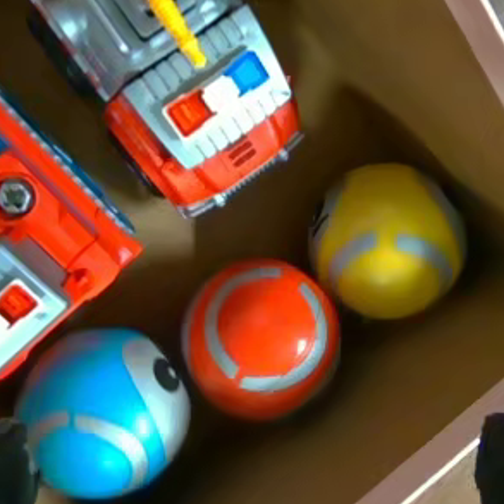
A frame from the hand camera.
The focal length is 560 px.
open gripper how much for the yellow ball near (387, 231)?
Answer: 0.052 metres
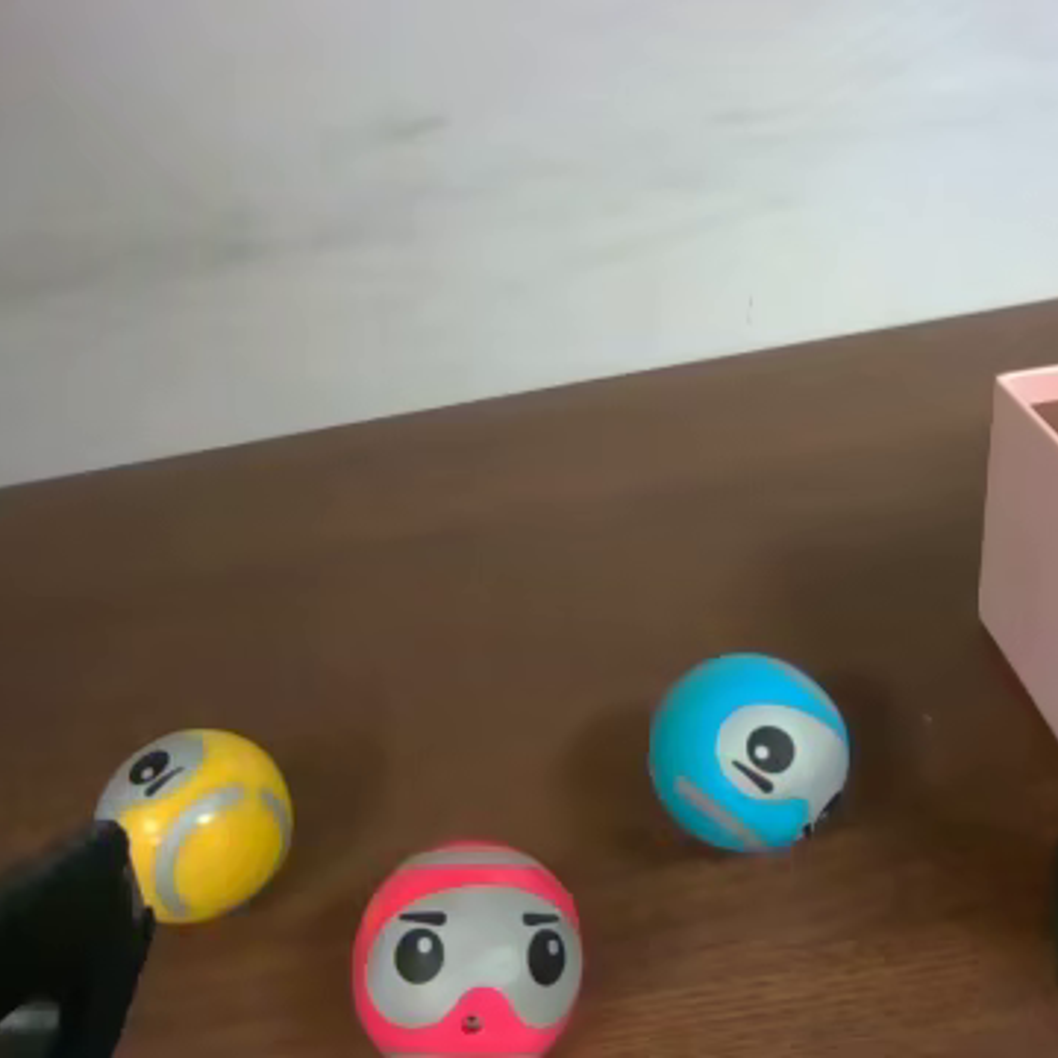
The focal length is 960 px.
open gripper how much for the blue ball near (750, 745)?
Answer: 0.055 metres
